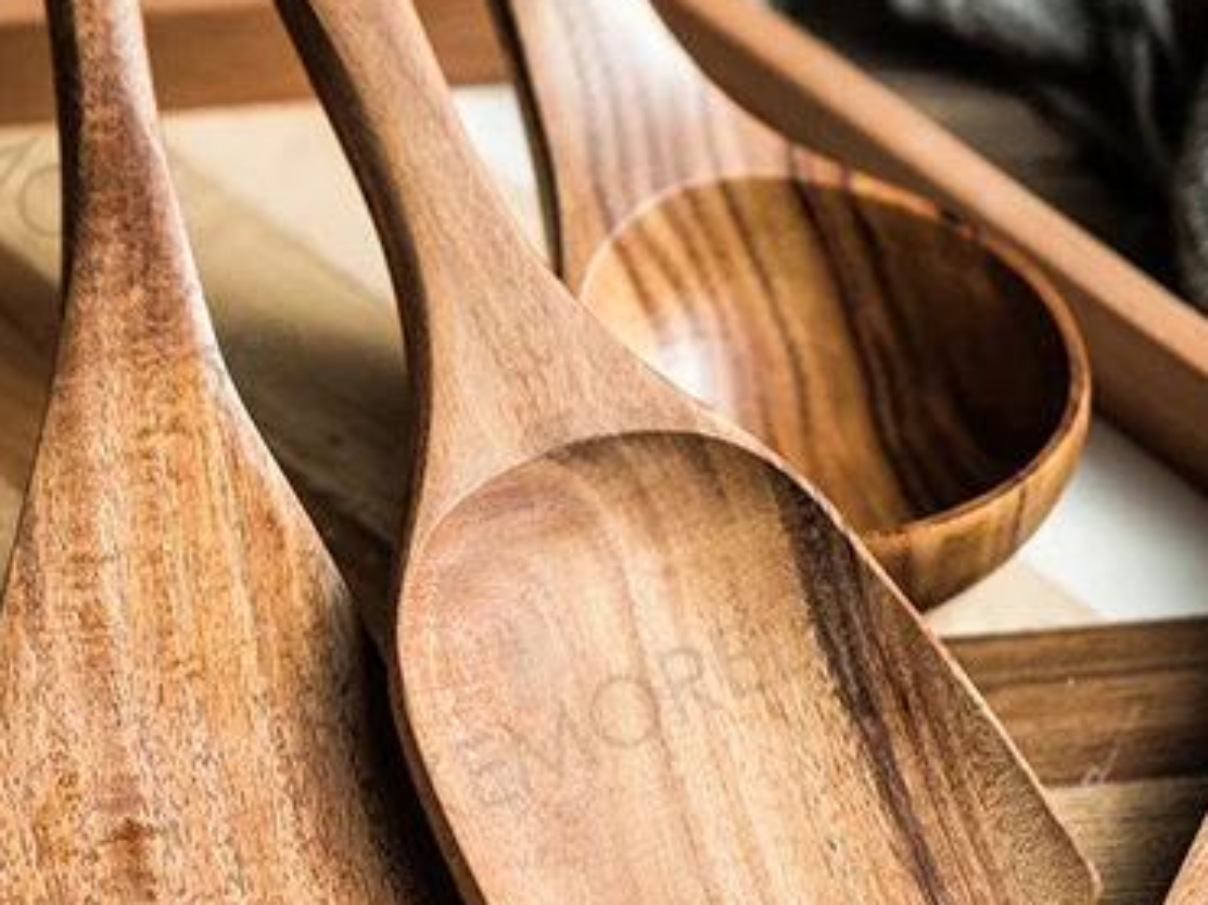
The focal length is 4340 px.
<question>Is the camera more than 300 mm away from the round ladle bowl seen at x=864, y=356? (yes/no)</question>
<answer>Yes.</answer>
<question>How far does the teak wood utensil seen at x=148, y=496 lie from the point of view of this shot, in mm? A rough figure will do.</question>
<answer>639 mm.</answer>
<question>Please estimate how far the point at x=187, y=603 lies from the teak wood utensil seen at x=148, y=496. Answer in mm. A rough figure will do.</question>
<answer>18 mm.</answer>
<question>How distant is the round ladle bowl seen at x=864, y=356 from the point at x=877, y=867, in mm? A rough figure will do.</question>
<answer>116 mm.</answer>
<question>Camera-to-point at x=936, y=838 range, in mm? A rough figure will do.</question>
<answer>621 mm.</answer>
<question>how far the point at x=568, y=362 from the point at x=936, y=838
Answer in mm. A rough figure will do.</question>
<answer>89 mm.</answer>
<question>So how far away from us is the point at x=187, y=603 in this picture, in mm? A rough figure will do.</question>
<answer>631 mm.</answer>
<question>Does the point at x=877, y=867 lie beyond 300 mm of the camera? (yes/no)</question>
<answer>Yes.</answer>
